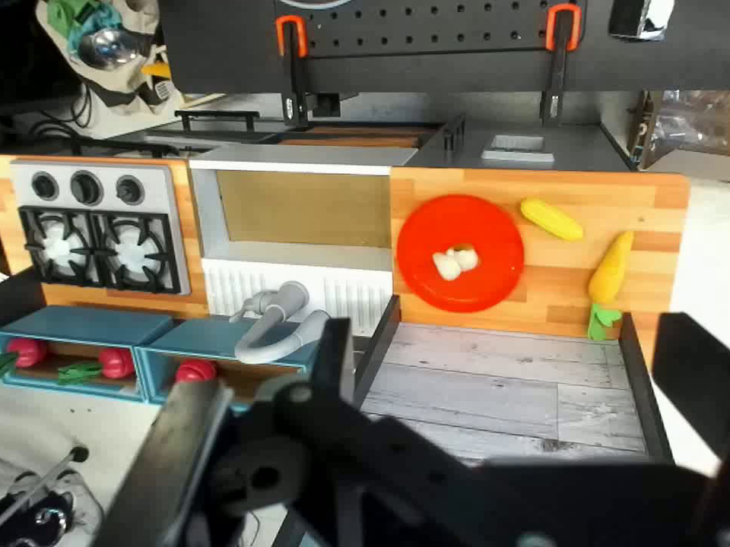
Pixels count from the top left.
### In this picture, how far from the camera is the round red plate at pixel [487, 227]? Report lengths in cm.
74.9 cm

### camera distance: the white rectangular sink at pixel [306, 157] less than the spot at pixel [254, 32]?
no

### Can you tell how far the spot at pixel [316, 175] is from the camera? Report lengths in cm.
91.3 cm

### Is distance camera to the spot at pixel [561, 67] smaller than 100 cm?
yes

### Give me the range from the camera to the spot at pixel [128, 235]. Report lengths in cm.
94.0 cm

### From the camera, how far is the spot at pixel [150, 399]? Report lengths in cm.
88.2 cm

